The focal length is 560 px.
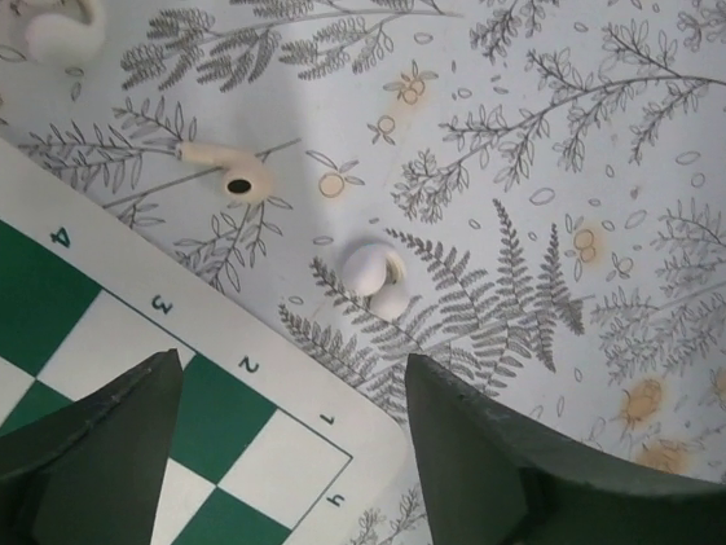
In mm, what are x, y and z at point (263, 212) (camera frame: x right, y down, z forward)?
(-34, -20, 184)

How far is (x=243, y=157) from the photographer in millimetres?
176

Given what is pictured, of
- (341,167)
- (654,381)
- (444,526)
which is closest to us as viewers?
(444,526)

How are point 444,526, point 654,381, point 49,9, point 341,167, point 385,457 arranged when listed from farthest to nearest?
point 654,381 → point 385,457 → point 341,167 → point 49,9 → point 444,526

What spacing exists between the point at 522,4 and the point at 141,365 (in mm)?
174

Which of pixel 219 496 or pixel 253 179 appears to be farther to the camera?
pixel 219 496

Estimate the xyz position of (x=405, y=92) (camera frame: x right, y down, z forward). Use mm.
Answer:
(14, -61, 193)

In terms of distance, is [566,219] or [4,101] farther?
[566,219]

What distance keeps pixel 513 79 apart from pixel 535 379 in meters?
0.118

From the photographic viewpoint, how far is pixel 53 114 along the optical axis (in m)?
0.157

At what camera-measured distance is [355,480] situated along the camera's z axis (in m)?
0.216

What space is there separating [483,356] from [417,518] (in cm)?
7.3

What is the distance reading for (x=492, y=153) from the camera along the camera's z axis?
0.685 feet

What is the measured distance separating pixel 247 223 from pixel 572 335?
142 mm

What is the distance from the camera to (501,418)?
0.100 meters

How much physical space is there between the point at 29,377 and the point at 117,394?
0.291ft

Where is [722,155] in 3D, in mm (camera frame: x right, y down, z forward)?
(145, -47, 245)

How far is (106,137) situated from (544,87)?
6.00 inches

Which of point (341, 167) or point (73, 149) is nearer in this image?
point (73, 149)

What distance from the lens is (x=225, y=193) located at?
16.7cm

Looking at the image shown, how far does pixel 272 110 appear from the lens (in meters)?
0.179

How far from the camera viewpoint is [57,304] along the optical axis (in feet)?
0.544

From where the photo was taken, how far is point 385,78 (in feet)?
0.622
